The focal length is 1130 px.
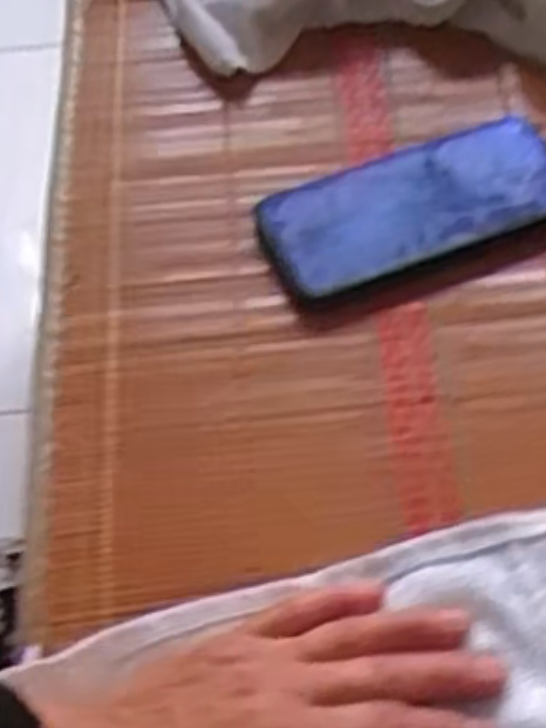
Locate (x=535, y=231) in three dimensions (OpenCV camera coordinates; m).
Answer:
(0.136, -0.069, 0.575)

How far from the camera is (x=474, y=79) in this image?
662 millimetres

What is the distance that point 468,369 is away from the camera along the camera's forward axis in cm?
52.9

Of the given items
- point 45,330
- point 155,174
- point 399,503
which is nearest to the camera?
point 399,503

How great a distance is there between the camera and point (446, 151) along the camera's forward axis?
596mm

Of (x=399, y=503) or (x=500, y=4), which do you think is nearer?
(x=399, y=503)

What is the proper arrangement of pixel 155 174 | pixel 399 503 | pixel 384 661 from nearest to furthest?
1. pixel 384 661
2. pixel 399 503
3. pixel 155 174

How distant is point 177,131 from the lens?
2.106 feet

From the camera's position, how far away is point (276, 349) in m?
0.548

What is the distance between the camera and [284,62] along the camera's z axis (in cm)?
66.9

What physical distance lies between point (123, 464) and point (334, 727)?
0.546 ft

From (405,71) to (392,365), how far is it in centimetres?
22.1

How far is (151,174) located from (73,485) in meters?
0.195

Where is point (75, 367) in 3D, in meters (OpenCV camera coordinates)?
(-0.093, 0.002, 0.548)

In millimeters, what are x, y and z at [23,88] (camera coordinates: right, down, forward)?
(-343, -382, 1596)

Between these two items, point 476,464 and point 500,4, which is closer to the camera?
point 476,464

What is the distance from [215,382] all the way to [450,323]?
0.117 meters

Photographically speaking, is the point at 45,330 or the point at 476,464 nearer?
the point at 476,464

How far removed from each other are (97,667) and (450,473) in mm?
168

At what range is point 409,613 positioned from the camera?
449 mm

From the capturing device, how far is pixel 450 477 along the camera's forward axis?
496mm

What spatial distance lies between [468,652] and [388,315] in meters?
0.178

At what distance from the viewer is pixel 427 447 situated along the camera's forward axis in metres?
0.507
